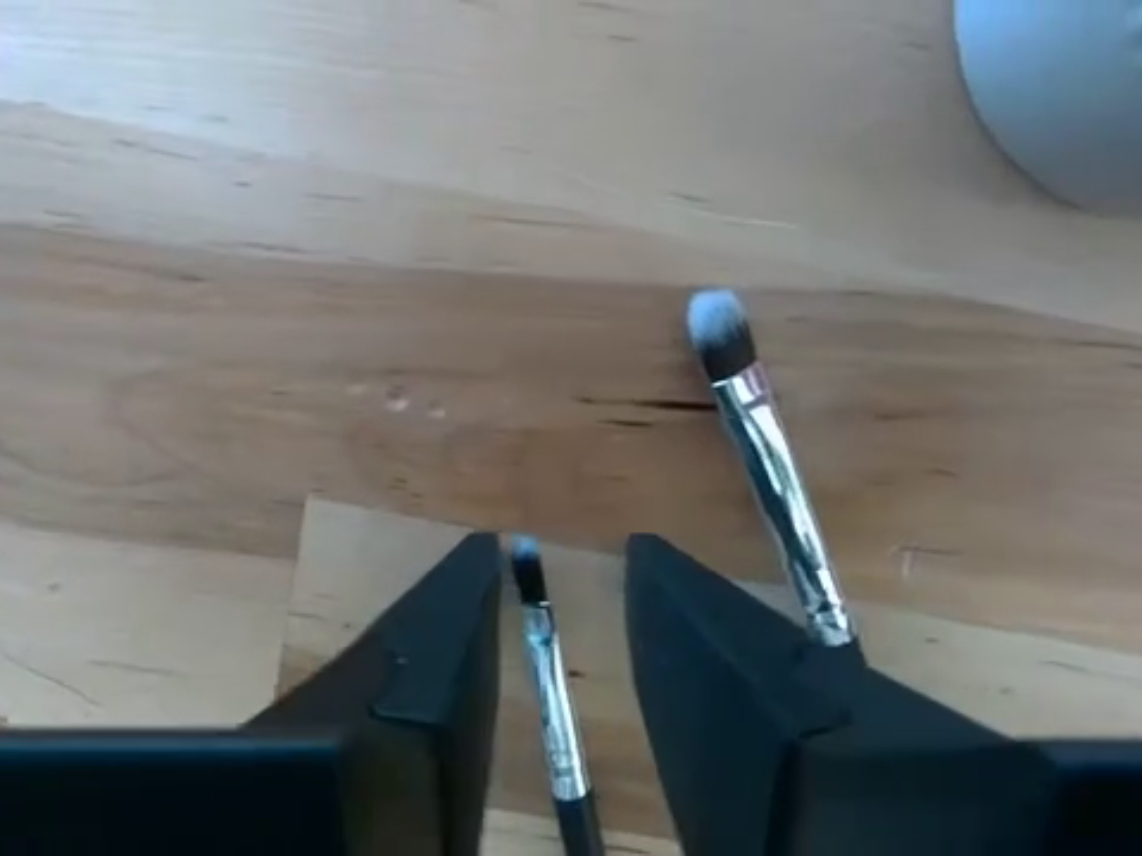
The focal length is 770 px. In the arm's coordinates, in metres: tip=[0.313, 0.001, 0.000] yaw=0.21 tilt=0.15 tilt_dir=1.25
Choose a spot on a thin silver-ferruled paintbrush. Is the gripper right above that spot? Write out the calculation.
Thin silver-ferruled paintbrush: pixel (546, 678)
Where the gripper would land: (558, 569)
Gap right in the picture ≈ -0.002 m
Gap up in the picture ≈ -0.017 m
Picture right, in the arm's axes = (cos(yaw), sin(yaw)) = (cos(0.21), sin(0.21)) = (0.978, 0.208)
Picture up, in the arm's axes = (-sin(yaw), cos(yaw)) = (-0.208, 0.978)
Move = gap right × picture right + gap up × picture up = -0.002 × (0.978, 0.208) + (-0.017) × (-0.208, 0.978) = (0.002, -0.017) m
Target = tip + move = (0.313, 0.001) + (0.002, -0.017) = (0.315, -0.016) m
Length of the move = √(0.002² + (-0.017)²) = 0.017 m
Lined up (within 0.02 m)? 0.017 < 0.02, so yes
